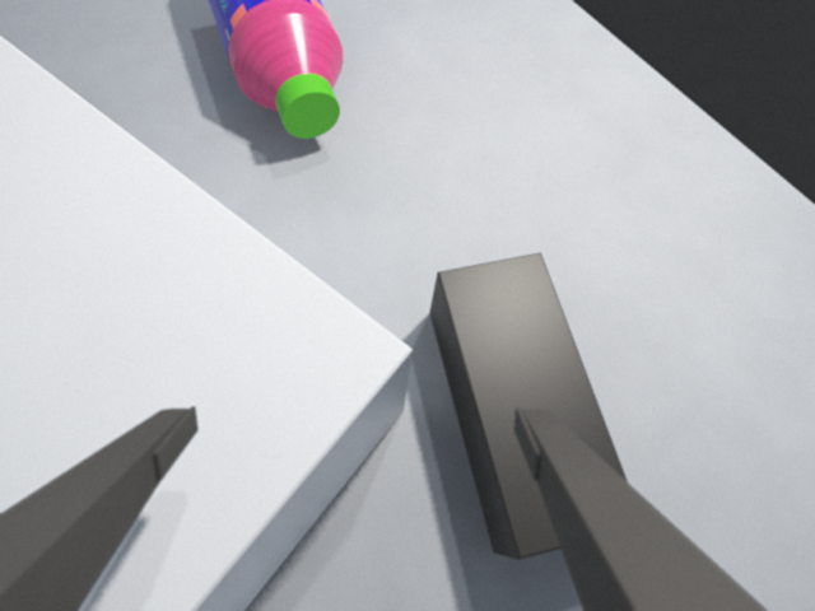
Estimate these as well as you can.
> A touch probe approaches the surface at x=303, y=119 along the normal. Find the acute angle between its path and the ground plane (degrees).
0 degrees
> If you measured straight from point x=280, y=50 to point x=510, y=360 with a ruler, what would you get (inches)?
7.3 inches
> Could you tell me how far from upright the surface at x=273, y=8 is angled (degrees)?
87 degrees
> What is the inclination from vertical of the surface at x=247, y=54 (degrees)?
31 degrees
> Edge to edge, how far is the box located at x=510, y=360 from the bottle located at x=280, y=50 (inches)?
4.4 inches
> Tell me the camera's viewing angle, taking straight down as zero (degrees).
24 degrees
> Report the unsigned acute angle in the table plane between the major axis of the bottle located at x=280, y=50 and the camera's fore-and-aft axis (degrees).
26 degrees
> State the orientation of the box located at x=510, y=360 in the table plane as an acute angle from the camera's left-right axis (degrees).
77 degrees
